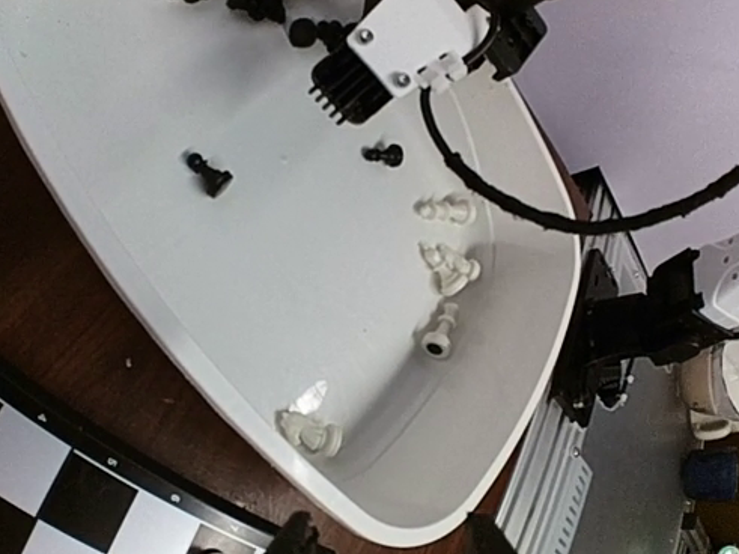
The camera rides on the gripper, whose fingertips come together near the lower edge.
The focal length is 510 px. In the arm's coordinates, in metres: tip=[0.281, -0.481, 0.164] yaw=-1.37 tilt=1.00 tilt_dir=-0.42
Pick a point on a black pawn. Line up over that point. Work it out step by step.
Black pawn: at (217, 181)
Where the gripper would land: (173, 475)
Gap right in the picture ≈ 0.006 m
Gap up in the picture ≈ 0.138 m
Picture right, in the arm's axes = (cos(yaw), sin(yaw)) = (cos(-1.37), sin(-1.37)) = (0.199, -0.980)
Picture up, in the arm's axes = (-sin(yaw), cos(yaw)) = (0.980, 0.199)
Move = gap right · picture right + gap up · picture up = 0.006 · (0.199, -0.980) + 0.138 · (0.980, 0.199) = (0.136, 0.022) m
Goal = tip + move = (0.281, -0.481) + (0.136, 0.022) = (0.417, -0.459) m
Length of the move = √(0.136² + 0.022²) = 0.138 m
Already lined up (within 0.02 m)? 0.138 ≥ 0.02, so no
